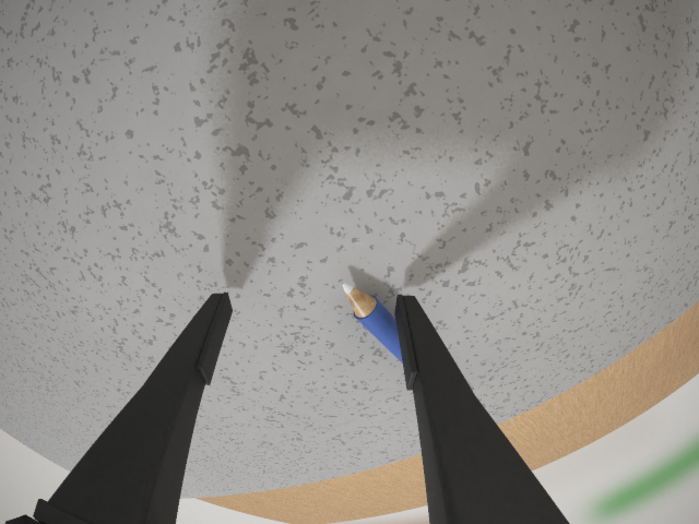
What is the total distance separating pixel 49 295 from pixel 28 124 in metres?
0.090

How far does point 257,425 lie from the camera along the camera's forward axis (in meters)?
0.196

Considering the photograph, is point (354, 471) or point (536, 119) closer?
point (536, 119)

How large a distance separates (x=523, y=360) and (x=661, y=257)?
0.096 metres

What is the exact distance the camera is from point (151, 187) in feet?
0.319

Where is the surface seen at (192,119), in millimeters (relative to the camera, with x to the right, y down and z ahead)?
(-45, -41, 85)

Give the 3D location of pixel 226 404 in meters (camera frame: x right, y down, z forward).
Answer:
(-0.072, 0.084, 0.179)

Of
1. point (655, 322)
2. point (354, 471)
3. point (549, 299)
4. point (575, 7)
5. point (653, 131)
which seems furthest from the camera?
point (354, 471)

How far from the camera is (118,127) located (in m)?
0.084

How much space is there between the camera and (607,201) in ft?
0.344

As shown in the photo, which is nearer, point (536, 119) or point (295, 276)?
point (536, 119)

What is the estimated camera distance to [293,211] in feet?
0.347

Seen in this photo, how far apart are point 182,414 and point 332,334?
75 millimetres

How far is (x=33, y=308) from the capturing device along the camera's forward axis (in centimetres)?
13.1

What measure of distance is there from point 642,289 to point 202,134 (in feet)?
0.707

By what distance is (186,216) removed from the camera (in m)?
0.105

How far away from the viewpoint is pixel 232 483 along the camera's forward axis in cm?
28.9

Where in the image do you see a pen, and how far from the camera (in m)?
[375,318], 0.121 m
